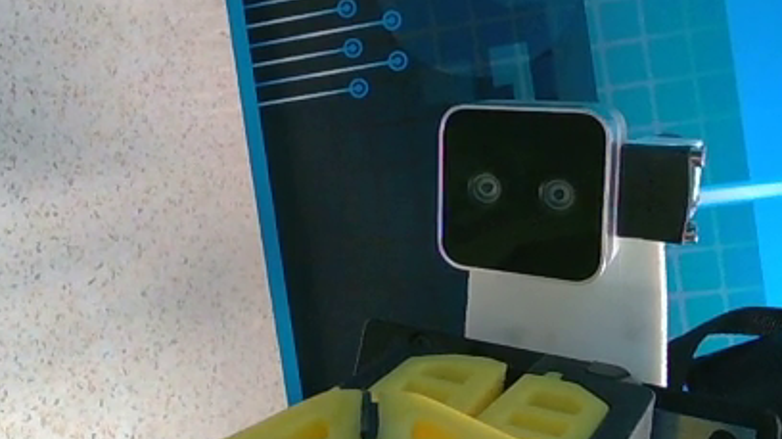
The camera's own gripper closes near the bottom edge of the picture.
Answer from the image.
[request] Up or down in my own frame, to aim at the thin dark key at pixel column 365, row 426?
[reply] up
